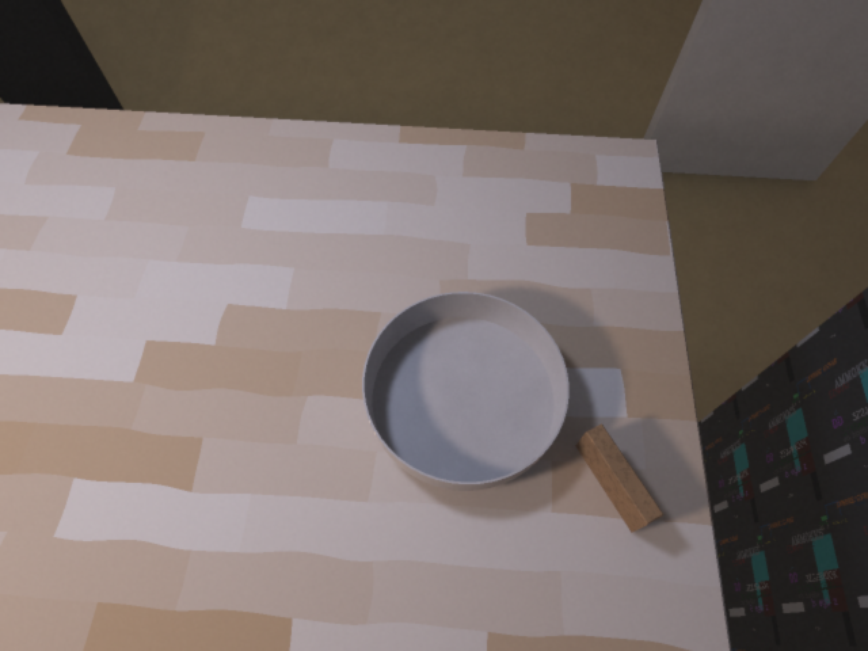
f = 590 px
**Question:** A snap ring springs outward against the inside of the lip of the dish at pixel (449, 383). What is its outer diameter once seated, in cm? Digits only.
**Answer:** 13.4

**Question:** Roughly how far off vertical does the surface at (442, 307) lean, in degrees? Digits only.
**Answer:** 5

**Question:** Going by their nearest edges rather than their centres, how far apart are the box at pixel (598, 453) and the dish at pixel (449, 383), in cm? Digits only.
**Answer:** 1.5

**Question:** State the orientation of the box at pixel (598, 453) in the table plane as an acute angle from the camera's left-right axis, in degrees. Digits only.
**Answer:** 62

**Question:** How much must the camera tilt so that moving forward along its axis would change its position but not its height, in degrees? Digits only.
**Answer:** 62

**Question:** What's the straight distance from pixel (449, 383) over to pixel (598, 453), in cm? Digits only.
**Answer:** 11.3

